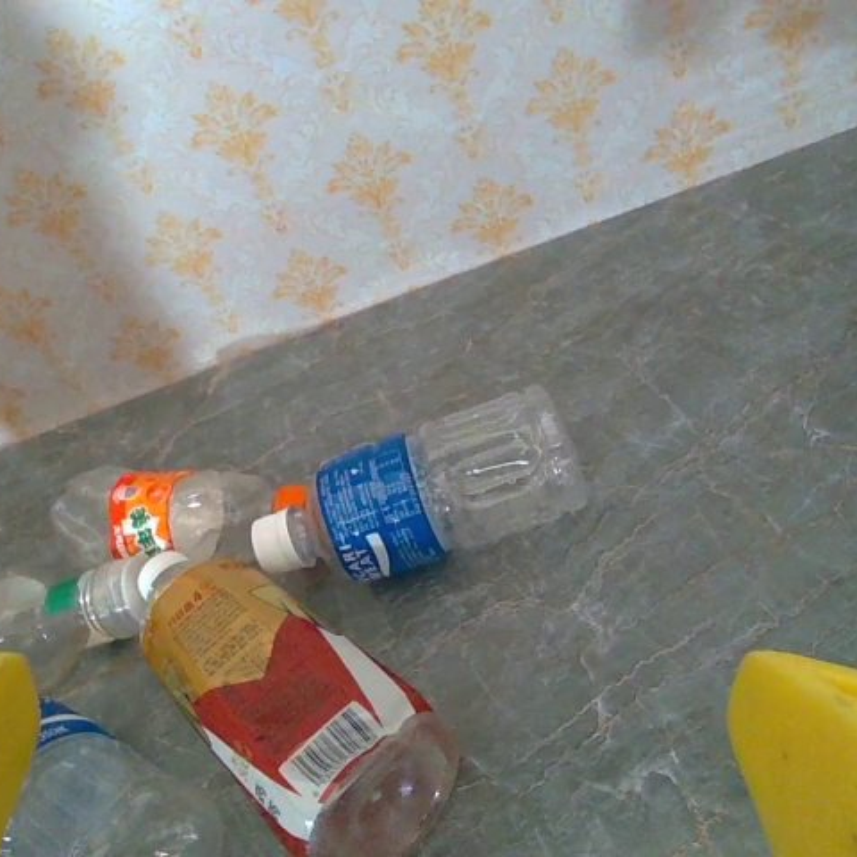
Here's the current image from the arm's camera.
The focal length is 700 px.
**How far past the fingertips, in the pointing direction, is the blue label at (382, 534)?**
19.4 cm

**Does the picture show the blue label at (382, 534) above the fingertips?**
yes

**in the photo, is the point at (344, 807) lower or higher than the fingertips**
lower

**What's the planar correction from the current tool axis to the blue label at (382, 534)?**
right: 0.1 cm / down: 11.2 cm

